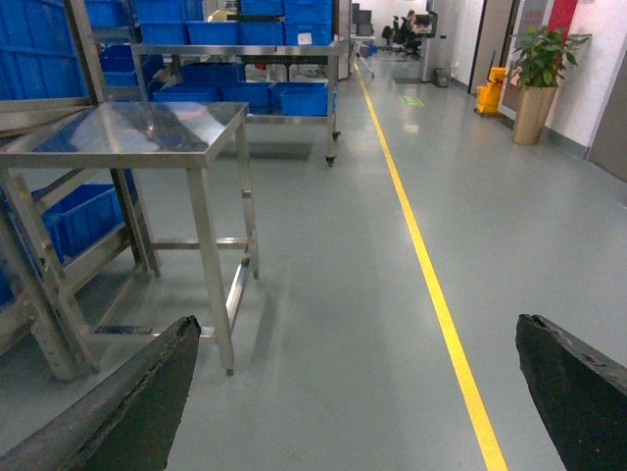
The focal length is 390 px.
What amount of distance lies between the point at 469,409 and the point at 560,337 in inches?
52.10

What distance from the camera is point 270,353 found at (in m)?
1.437

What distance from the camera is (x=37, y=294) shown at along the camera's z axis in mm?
1139

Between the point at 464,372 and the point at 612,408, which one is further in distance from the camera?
the point at 464,372

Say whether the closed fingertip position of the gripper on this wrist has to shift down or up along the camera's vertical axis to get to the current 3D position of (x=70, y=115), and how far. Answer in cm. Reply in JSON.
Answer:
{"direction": "up", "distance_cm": 45.2}

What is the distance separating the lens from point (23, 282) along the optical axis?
3.582 feet

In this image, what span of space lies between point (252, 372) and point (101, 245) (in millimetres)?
806

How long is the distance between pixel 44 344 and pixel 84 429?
143.6 cm

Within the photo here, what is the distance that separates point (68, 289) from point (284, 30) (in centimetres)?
245.8

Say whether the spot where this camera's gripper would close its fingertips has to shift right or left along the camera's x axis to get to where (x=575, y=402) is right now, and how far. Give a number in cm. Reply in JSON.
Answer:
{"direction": "right", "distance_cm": 4.4}

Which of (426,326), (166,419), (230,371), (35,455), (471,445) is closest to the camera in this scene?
(35,455)

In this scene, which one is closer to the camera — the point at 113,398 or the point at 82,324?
the point at 113,398

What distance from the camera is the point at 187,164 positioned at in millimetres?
943

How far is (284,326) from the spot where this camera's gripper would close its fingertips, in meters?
1.502

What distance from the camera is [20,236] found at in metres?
1.061

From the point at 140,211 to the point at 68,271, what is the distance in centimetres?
39.1

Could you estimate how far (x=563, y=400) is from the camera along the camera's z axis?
0.085 m

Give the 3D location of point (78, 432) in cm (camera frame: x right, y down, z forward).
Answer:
(-3.8, 3.0, 6.2)

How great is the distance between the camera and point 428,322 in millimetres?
1591

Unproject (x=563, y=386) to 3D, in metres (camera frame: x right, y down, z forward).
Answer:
(0.053, 0.031, 0.085)

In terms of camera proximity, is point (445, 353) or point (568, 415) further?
point (445, 353)

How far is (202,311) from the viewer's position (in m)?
1.638

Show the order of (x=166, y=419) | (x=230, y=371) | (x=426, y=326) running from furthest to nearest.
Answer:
1. (x=426, y=326)
2. (x=230, y=371)
3. (x=166, y=419)

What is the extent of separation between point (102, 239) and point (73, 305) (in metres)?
0.434

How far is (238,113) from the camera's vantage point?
1307 millimetres

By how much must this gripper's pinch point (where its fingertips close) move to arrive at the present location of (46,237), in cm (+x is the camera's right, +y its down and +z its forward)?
(-77.1, -3.9, 98.8)

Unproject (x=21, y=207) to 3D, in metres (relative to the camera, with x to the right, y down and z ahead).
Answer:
(-0.780, -0.095, 1.020)
